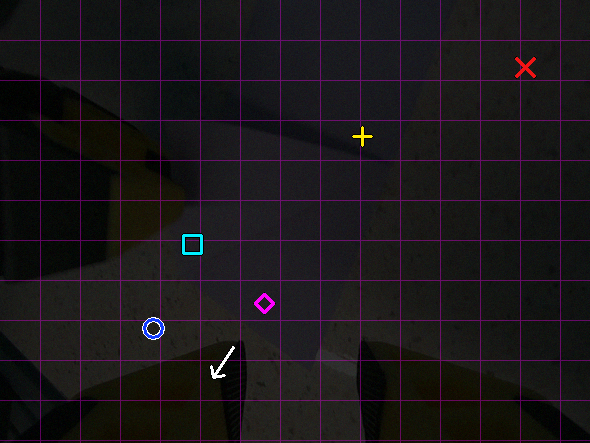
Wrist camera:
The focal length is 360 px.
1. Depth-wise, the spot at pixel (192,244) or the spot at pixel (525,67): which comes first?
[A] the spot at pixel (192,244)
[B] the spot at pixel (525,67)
[B]
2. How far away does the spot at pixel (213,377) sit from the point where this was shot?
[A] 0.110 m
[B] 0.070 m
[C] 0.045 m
[B]
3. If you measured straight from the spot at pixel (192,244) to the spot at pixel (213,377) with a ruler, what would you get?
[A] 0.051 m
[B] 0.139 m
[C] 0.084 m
[B]
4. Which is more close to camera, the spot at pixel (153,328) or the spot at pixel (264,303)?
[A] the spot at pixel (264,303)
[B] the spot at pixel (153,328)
[A]
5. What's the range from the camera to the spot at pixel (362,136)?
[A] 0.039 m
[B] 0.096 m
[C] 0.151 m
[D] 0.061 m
[C]
